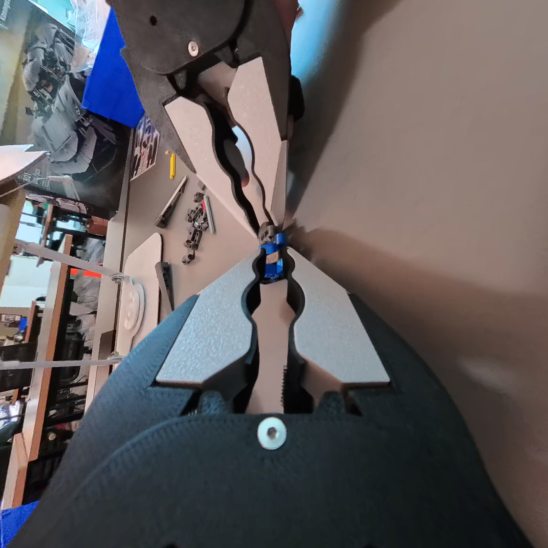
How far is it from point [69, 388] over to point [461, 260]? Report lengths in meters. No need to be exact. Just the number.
4.77

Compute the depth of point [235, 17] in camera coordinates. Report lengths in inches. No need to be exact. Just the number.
4

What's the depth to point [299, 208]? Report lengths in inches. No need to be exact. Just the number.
7

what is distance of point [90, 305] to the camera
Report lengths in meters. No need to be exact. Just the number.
3.92

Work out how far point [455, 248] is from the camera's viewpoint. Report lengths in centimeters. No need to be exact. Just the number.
11

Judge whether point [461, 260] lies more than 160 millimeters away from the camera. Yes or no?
No.

